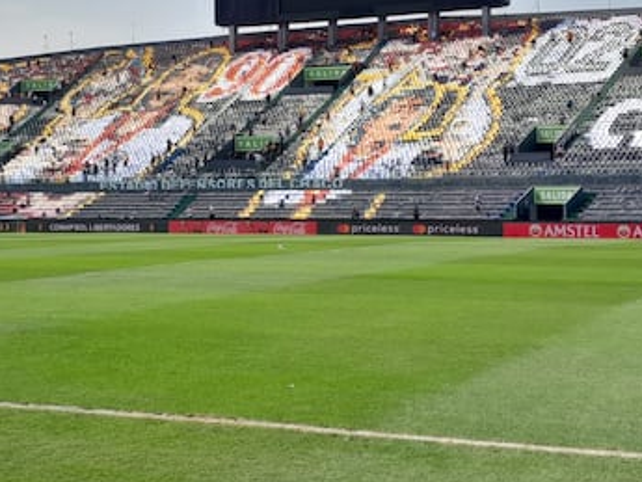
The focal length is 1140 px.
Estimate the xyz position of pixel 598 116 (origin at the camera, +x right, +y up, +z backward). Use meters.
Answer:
(15.05, 6.81, -62.12)

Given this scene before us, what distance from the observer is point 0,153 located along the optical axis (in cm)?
7429

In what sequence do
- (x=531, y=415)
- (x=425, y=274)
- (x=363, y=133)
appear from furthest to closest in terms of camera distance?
(x=363, y=133)
(x=425, y=274)
(x=531, y=415)

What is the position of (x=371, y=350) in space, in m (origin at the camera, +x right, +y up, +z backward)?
(0.55, -1.20, -12.78)

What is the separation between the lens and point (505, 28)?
241 feet

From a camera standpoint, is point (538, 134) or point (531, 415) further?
point (538, 134)

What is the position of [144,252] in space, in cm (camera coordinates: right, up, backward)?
(-547, -34, -3510)

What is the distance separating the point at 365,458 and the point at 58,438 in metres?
2.22

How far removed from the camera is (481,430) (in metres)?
8.51

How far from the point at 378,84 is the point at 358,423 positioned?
63.9m

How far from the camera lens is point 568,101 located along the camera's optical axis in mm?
64193

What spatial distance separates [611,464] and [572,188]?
49.8m

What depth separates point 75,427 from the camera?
8.52 meters

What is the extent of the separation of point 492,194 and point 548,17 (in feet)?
69.0

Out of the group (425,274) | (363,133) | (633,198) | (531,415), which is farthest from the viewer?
(363,133)

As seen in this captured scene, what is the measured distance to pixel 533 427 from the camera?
8655mm

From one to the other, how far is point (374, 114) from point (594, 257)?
36473mm

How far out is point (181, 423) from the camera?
868 centimetres

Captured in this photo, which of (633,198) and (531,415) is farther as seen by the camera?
(633,198)

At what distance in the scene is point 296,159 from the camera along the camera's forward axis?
2593 inches

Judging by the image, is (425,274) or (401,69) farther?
(401,69)

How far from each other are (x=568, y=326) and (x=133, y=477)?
30.9ft

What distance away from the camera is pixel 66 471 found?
7.22 m
